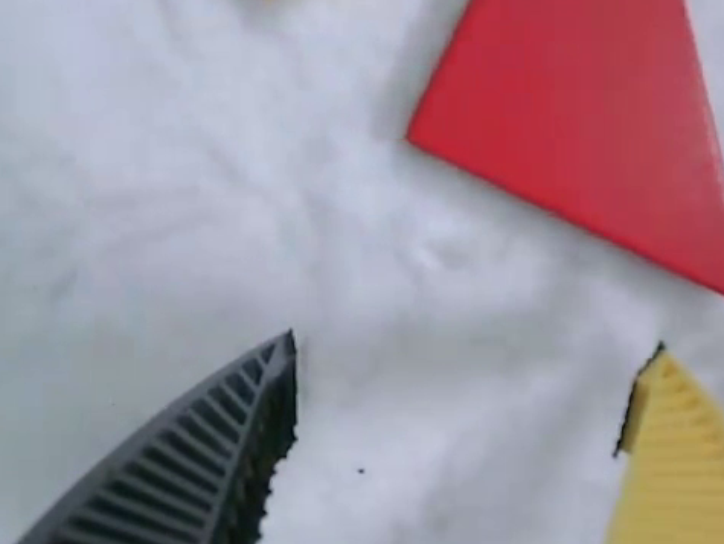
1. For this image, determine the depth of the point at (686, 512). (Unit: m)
approx. 0.092 m
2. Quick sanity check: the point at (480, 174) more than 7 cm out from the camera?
yes
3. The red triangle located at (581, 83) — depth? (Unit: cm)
approx. 11.6 cm
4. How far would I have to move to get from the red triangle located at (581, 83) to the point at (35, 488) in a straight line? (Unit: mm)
approx. 135 mm
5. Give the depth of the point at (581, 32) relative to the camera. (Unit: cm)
approx. 11.4 cm
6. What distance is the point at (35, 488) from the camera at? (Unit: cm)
approx. 14.6 cm
